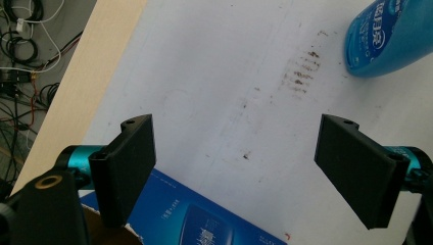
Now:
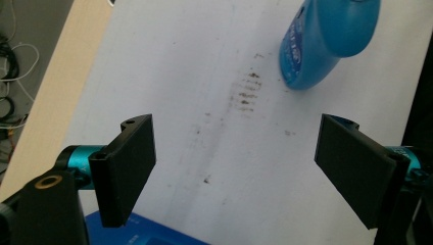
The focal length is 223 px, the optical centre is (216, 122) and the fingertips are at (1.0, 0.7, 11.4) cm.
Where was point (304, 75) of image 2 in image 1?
[380, 62]
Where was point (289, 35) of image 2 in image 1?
[372, 14]
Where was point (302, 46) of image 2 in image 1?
[393, 30]
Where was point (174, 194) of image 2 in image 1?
[211, 165]
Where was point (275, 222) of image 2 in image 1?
[308, 206]
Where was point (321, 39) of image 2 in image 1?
[430, 25]
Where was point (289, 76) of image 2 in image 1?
[357, 61]
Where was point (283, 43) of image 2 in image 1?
[356, 23]
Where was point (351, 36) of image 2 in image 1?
out of view
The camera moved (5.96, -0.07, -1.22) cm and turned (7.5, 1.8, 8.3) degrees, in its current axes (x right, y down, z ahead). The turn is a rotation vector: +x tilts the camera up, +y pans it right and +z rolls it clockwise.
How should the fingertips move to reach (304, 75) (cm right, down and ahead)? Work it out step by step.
In image 1: (380, 62)
Lens distortion: small
With the camera's turn undone = (380, 62) rotated by (-7.5, -1.8, -8.3) degrees = (357, 72)
Shift in x = 357 - 304 = 53 px
Pixels from centre = 357 - 216 = 141 px
Depth = (focal length × move right - pixels from centre × move ahead) / shift = (223 × 5.96 - 141 × (-1.22)) / 53 = (1329.08 - (-172.02)) / 53 = 1501.1 / 53 = 28.3 cm
Right of the camera ≈ 11.3 cm
Down from the camera ≈ -6.1 cm
From the fingertips = (right, down, depth) - fingertips = (11.3, -6.1, 28.3) - (1.0, 0.7, 11.4) = (10.3, -6.8, 16.9) cm
Between the fingers? no
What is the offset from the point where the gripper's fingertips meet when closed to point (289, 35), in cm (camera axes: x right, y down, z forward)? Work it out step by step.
In image 1: (372, 14)
Lens distortion: small
With the camera's turn undone = (372, 14) rotated by (-7.5, -1.8, -8.3) degrees = (340, 31)
Shift in x = 340 - 289 = 51 px
Pixels from centre = 340 - 216 = 124 px
Depth = (focal length × move right - pixels from centre × move ahead) / shift = (223 × 5.96 - 124 × (-1.22)) / 51 = (1329.08 - (-151.28)) / 51 = 1480.36 / 51 = 29.0 cm
Right of the camera ≈ 9.6 cm
Down from the camera ≈ -11.5 cm
From the fingertips = (right, down, depth) - fingertips = (9.6, -11.5, 29.0) - (1.0, 0.7, 11.4) = (8.6, -12.2, 17.6) cm
Between the fingers? no
